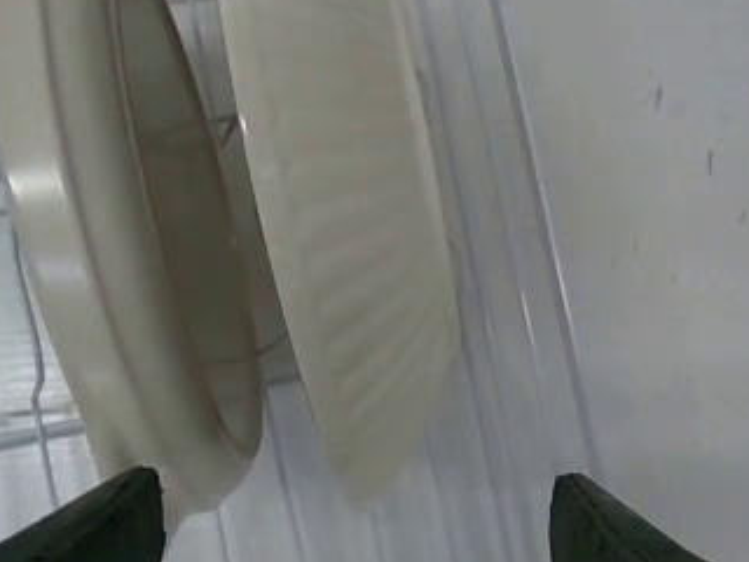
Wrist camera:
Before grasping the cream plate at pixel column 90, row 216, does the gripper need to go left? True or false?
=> true
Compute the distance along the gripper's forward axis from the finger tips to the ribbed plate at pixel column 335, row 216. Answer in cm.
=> 7.0 cm
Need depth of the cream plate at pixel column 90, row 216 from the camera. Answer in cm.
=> 20.0 cm
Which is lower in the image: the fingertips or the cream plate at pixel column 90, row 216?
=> the fingertips
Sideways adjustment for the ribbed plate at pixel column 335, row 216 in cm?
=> 0.6 cm to the left
